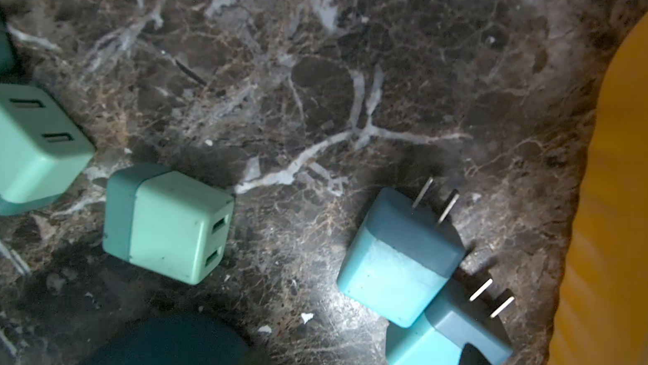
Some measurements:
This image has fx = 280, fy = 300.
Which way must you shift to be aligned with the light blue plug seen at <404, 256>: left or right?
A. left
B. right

B.

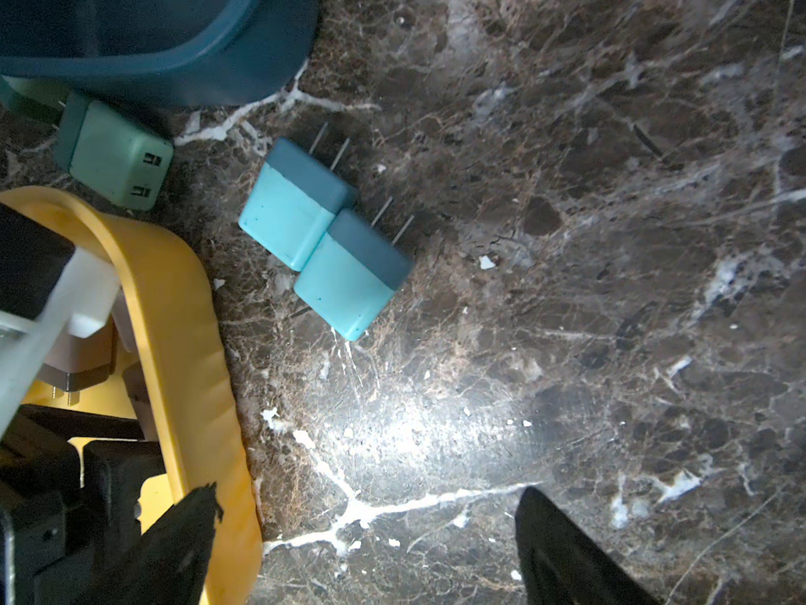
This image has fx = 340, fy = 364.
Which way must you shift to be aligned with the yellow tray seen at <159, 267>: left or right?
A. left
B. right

A.

